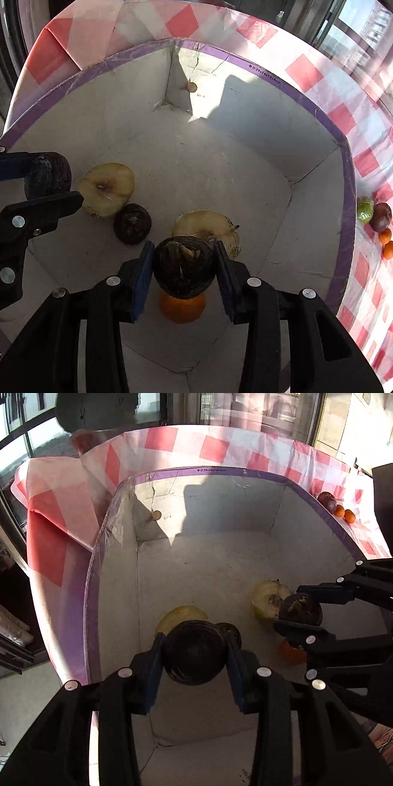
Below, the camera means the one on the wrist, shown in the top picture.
Operator: Say the depth of the surface at (242, 326). Report lengths in mm.
Robot: 146
Operator: Say the depth of the surface at (240, 65). Report lengths in mm.
Robot: 177
Operator: Say the depth of the surface at (219, 270). Report lengths in mm.
Robot: 98
